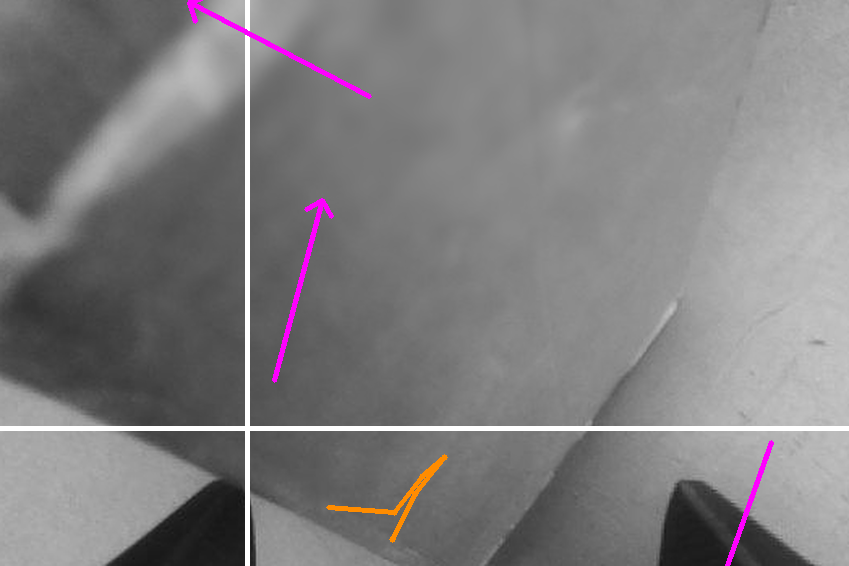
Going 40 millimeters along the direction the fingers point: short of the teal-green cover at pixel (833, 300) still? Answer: Yes.
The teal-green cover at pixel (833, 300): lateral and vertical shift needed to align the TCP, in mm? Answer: 102 millimeters right, 4 millimeters up.
